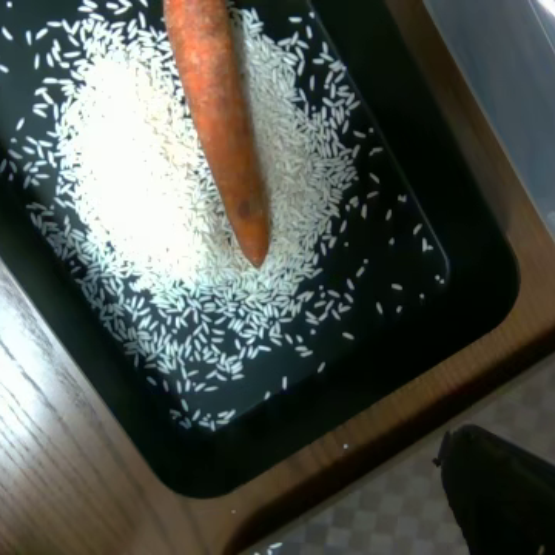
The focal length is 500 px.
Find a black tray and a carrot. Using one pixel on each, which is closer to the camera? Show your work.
Black tray: at (205, 461), depth ≈ 25.1 cm
Carrot: at (198, 25), depth ≈ 20.4 cm
Compare the depths: 20.4 < 25.1
Answer: carrot
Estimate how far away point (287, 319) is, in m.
0.26
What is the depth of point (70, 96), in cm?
23.0
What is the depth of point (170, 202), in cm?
24.1
